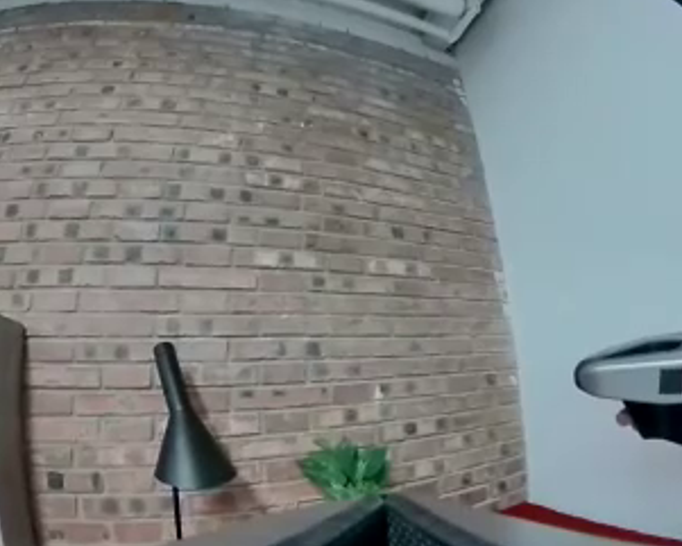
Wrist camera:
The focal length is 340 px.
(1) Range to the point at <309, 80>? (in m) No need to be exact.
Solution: 1.17m.
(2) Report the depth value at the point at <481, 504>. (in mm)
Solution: 852mm.
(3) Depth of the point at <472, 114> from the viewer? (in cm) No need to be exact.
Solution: 140cm.
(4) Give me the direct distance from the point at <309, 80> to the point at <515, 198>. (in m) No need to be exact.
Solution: 0.84m.
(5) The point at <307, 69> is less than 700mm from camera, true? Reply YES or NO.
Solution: NO.
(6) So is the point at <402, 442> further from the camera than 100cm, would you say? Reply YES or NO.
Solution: NO.
